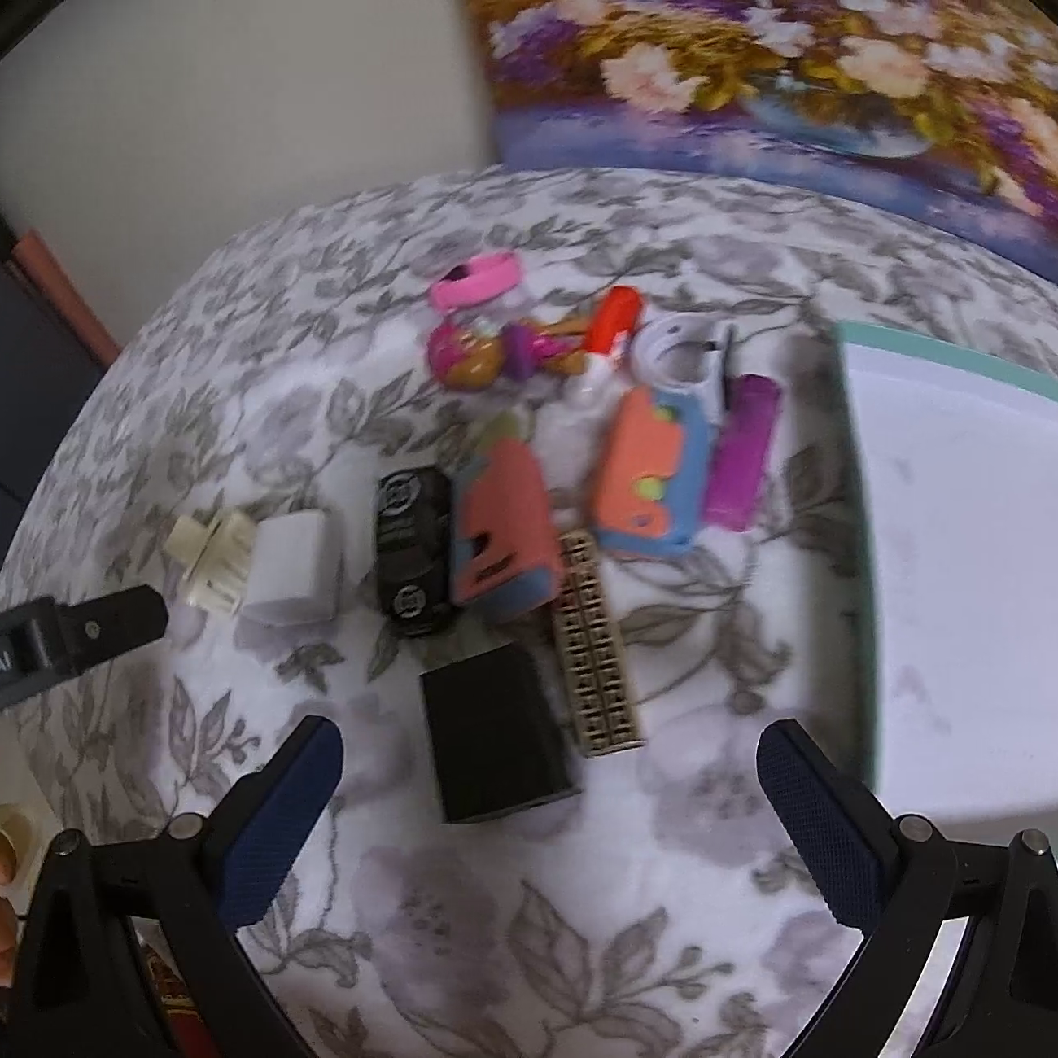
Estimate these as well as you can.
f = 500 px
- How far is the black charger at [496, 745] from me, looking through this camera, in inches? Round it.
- 6 inches.
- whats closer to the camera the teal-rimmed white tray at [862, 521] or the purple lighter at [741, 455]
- The teal-rimmed white tray.
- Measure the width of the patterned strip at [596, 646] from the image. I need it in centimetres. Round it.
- 2 centimetres.
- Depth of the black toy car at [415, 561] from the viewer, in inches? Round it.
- 7 inches.
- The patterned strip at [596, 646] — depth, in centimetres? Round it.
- 16 centimetres.
